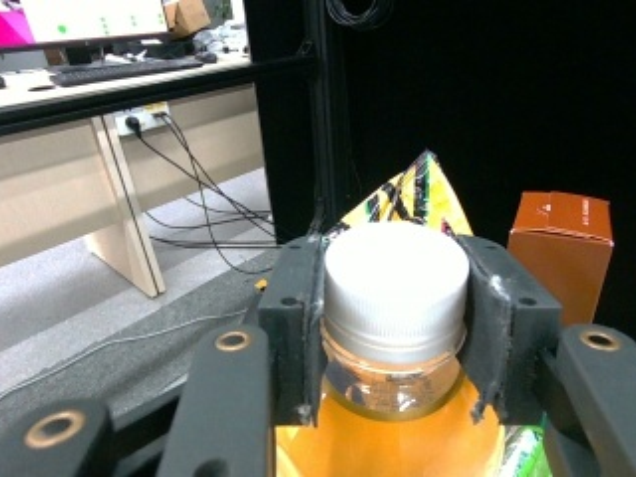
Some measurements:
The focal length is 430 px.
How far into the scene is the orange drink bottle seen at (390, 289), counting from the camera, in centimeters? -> Close to 8.0cm.
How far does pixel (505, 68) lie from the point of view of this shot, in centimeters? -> It's roughly 93.0cm from the lens.
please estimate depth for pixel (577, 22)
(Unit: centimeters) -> Close to 80.4cm.
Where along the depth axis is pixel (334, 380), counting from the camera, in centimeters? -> Roughly 9.0cm from the viewpoint.
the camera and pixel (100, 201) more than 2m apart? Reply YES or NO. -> NO
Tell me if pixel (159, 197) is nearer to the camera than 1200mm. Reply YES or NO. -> NO
